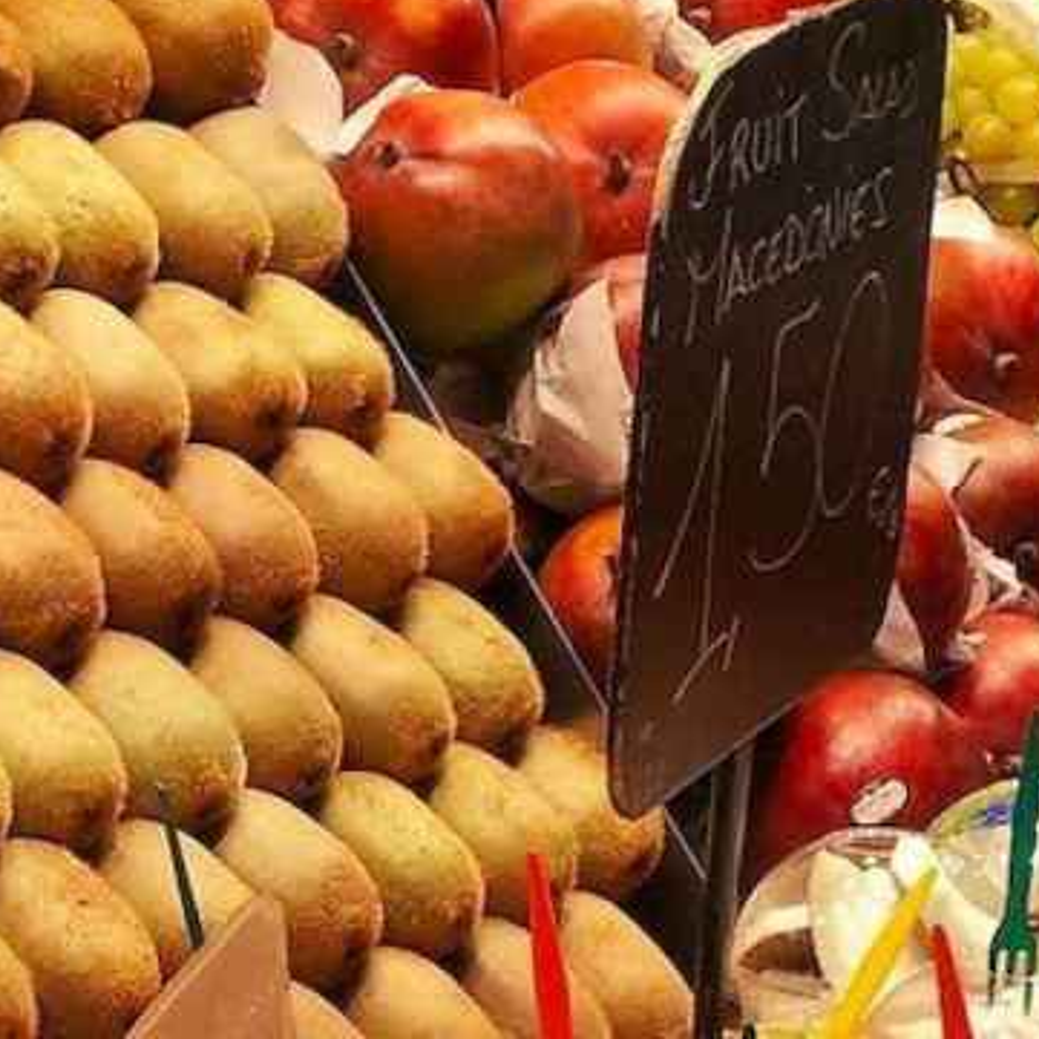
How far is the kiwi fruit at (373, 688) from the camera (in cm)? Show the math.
Endpoints: (329, 595), (420, 781)
Actual size ≈ 13.0 cm
Size in the image = sqrt((420 - 329)^2 + (781 - 595)^2) = 207 px
Focal length ≈ 3470 px
Distance = focal length * actual size / size in the image = 3470 * 13.0 / 207 = 217.9 cm
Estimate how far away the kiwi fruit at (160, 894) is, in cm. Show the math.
Endpoints: (117, 826), (210, 939)
Actual size ≈ 8.3 cm
Size in the image = sqrt((210 - 117)^2 + (939 - 826)^2) = 146 px
Distance = focal length * actual size / size in the image = 3470 * 8.3 / 146 = 197.3 cm
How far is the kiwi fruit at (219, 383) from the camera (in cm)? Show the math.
Endpoints: (134, 311), (295, 427)
Actual size ≈ 12.7 cm
Size in the image = sqrt((295 - 134)^2 + (427 - 311)^2) = 198 px
Distance = focal length * actual size / size in the image = 3470 * 12.7 / 198 = 222.6 cm
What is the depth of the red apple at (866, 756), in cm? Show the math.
Endpoints: (755, 807), (979, 749)
Actual size ≈ 16.0 cm
Size in the image = sqrt((979 - 755)^2 + (807 - 749)^2) = 231 px
Distance = focal length * actual size / size in the image = 3470 * 16.0 / 231 = 240.3 cm
